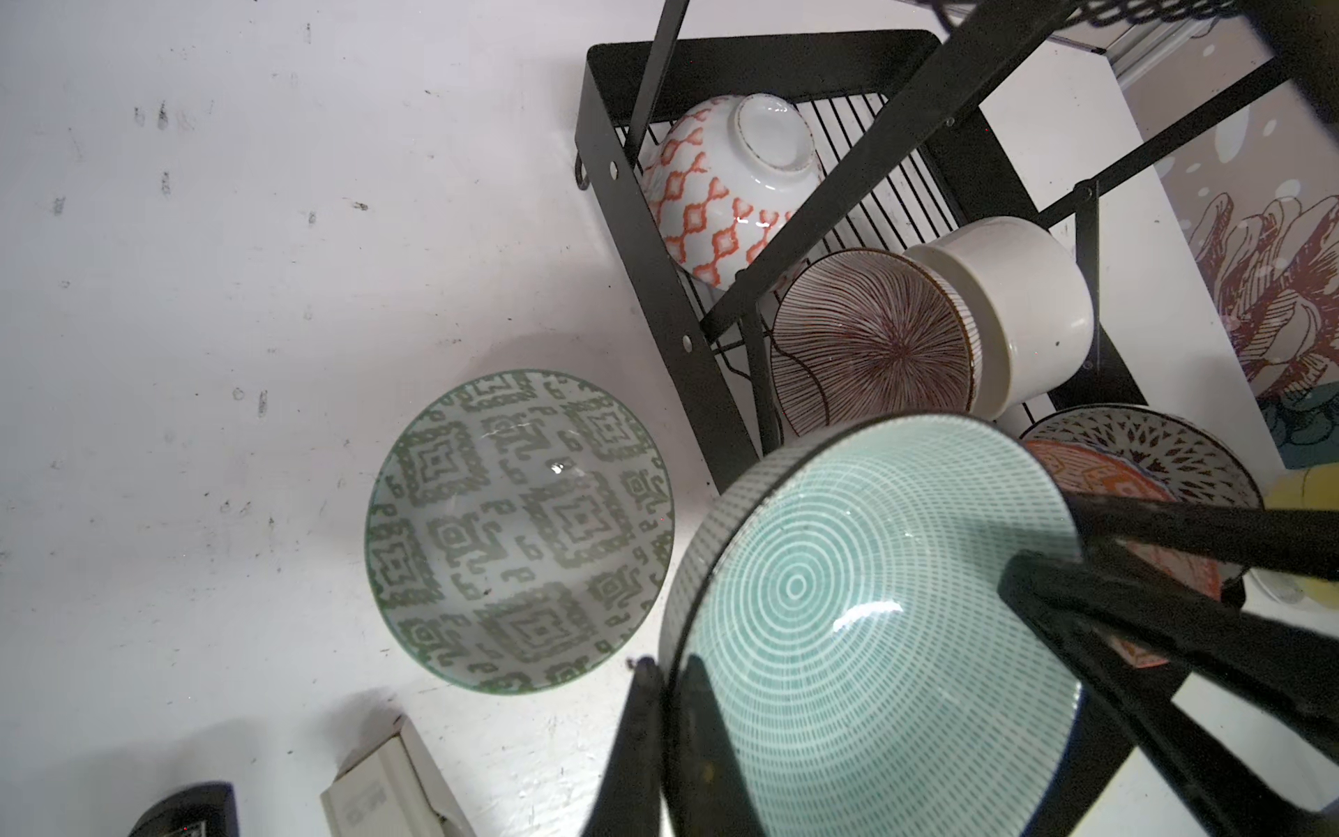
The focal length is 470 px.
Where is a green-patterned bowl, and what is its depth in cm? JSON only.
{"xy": [518, 547], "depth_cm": 22.8}
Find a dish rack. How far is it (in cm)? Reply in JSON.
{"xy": [881, 137], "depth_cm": 11.7}
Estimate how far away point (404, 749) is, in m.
0.189
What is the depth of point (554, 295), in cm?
27.6
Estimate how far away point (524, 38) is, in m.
0.319
